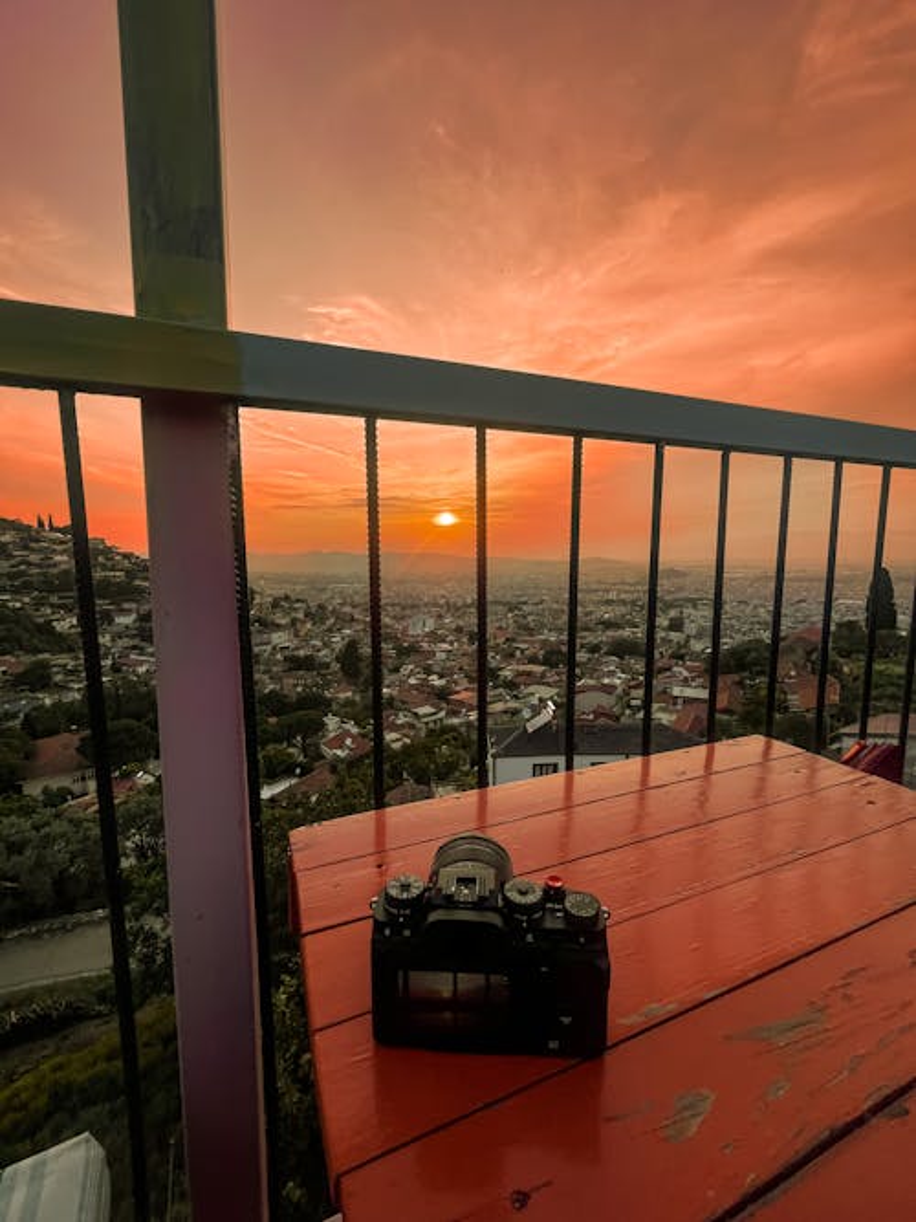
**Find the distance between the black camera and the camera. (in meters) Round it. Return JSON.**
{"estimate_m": 0.37}

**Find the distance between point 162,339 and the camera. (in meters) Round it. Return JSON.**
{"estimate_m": 0.47}

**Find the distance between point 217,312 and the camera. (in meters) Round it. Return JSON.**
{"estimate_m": 0.51}

